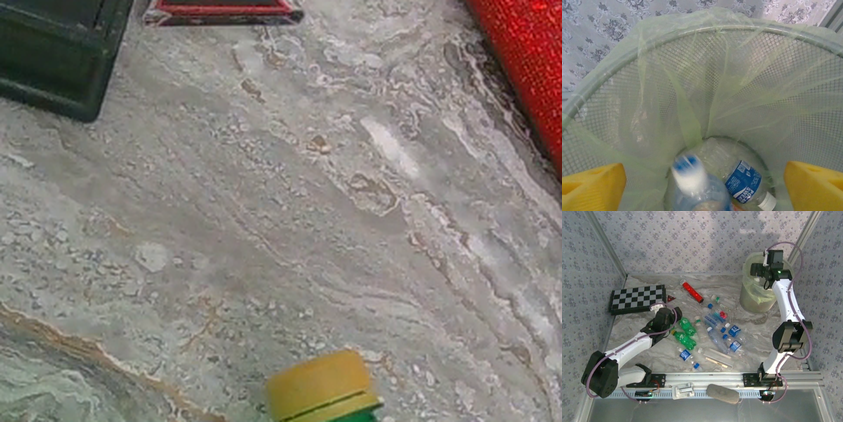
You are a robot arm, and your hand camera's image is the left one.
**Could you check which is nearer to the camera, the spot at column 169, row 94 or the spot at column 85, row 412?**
the spot at column 85, row 412

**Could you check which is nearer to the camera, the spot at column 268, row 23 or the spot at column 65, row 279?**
the spot at column 65, row 279

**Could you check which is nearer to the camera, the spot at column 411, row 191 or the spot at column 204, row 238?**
the spot at column 204, row 238

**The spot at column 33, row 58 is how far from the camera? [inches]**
8.6 inches

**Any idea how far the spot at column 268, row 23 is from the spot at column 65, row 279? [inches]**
5.5 inches

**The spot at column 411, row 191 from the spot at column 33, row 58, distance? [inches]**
6.0 inches

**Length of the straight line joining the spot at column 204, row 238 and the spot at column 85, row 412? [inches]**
2.7 inches

